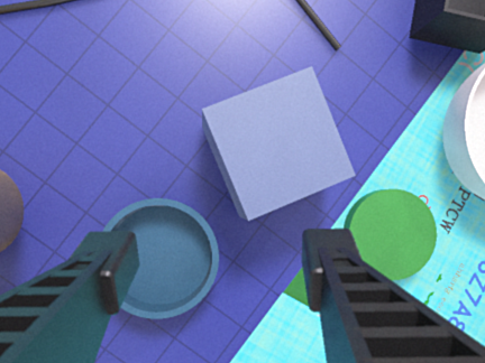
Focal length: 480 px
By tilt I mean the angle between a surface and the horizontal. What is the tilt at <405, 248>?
0°
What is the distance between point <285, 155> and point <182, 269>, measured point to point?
4 inches
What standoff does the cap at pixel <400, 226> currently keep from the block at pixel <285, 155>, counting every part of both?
1 inch
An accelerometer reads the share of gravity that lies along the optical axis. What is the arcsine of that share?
85°
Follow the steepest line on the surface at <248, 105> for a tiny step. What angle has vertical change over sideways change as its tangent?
0°
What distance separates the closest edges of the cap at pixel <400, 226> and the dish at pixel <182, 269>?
3 inches
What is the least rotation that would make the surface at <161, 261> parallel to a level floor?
0°
